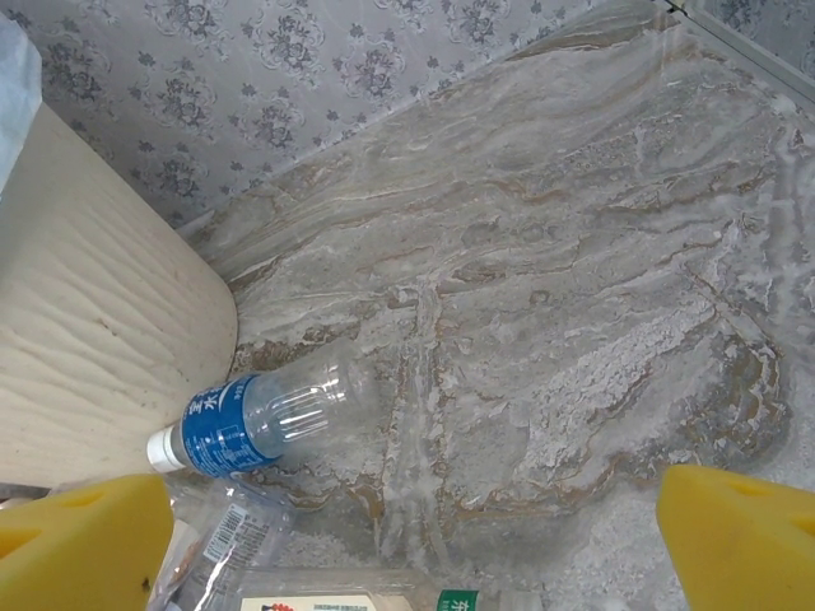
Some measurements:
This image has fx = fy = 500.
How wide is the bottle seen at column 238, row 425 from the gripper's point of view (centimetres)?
roughly 5.8 cm
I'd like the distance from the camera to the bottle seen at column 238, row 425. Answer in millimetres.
That's 308 mm.
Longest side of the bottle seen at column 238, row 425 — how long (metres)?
I'd say 0.162 m.
